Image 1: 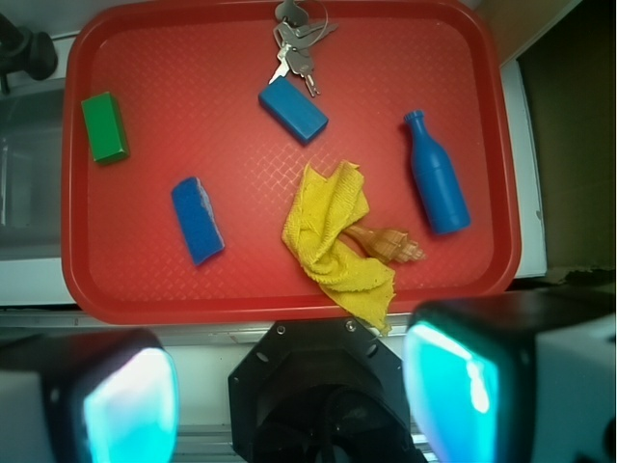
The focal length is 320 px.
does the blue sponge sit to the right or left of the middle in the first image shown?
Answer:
left
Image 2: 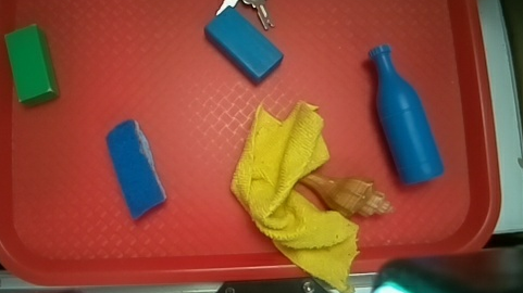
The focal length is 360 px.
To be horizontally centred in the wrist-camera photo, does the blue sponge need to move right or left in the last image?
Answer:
right
